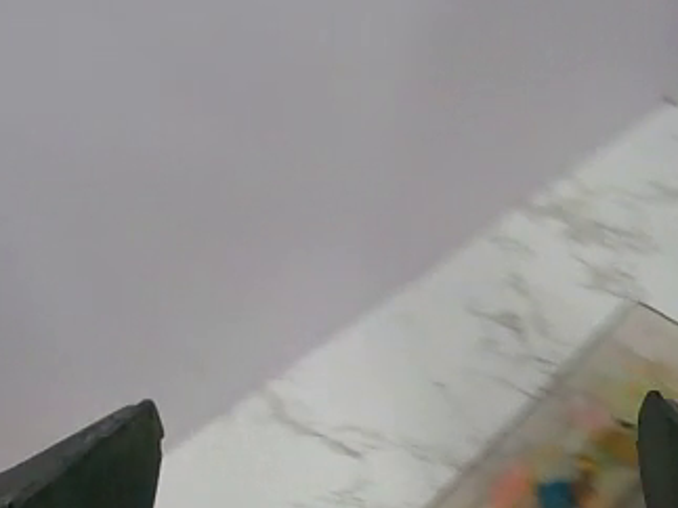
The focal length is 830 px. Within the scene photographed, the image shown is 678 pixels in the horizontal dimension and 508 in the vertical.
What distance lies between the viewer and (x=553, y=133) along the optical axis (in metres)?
0.628

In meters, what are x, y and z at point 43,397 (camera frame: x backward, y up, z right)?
(-0.512, -0.089, -0.180)

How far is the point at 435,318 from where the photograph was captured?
2.016 ft

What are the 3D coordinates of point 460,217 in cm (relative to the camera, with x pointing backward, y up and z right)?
(-62.8, 2.7, 9.3)

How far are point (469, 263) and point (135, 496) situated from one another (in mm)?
523

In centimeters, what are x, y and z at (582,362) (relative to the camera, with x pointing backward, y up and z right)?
(-55.4, -7.5, 16.8)

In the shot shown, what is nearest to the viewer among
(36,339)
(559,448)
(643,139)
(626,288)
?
(36,339)

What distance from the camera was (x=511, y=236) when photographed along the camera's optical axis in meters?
0.643

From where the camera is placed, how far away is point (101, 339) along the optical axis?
20.10 inches

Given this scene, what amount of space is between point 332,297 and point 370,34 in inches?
7.85

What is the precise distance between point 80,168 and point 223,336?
0.172 metres

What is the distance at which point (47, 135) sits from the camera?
0.416m

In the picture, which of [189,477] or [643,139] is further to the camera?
[643,139]

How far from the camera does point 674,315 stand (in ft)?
1.835

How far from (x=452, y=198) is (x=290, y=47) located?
199mm

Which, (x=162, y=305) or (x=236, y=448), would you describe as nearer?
(x=162, y=305)

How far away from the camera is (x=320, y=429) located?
582mm

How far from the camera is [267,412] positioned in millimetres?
603

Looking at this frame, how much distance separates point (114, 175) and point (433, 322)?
266mm

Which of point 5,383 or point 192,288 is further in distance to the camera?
point 192,288

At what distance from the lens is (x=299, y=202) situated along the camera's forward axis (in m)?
0.532

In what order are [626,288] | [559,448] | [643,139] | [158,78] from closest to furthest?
[158,78]
[559,448]
[626,288]
[643,139]

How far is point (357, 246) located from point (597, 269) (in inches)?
7.05
